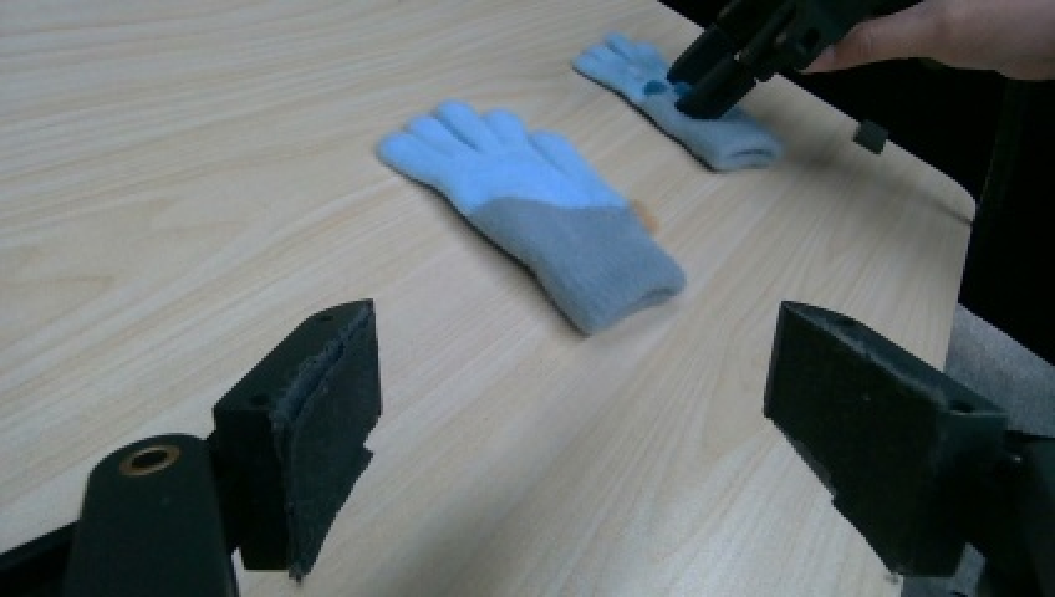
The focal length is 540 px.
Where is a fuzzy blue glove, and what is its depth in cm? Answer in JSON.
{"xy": [730, 143], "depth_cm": 29.2}
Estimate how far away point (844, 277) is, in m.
0.266
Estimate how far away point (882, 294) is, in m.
0.265
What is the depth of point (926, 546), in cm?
6.9
